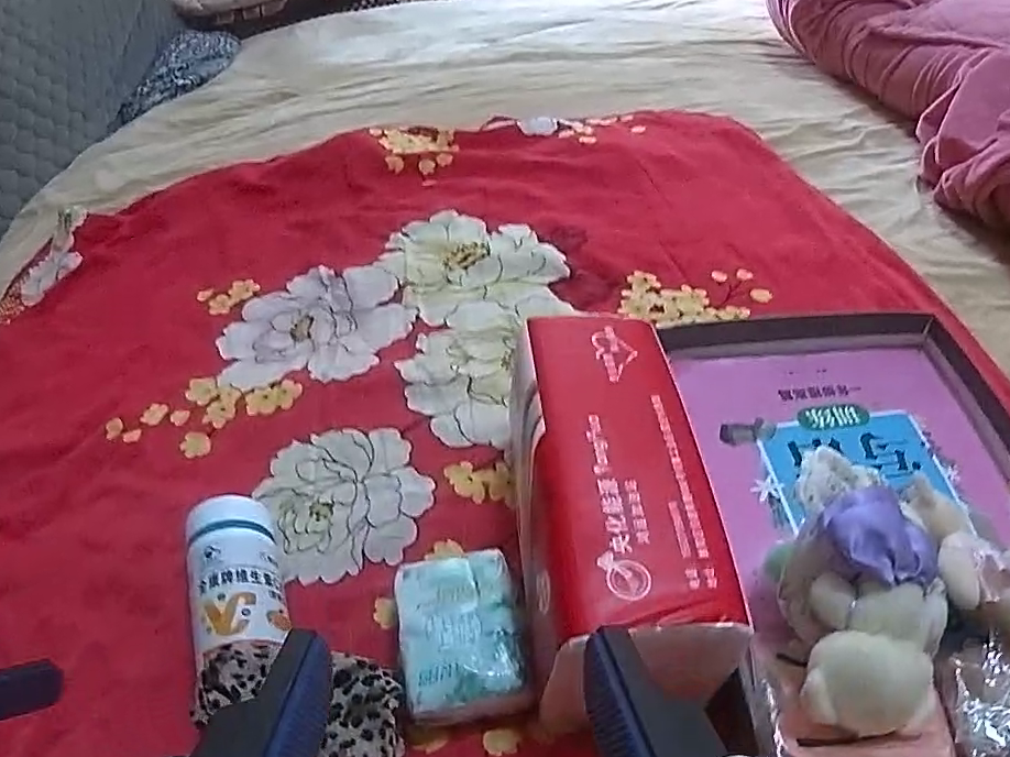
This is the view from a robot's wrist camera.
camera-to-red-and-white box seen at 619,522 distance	0.248 m
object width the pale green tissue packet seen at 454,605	0.052 m
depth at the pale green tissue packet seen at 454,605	0.295 m
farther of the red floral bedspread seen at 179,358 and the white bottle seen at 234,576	the red floral bedspread
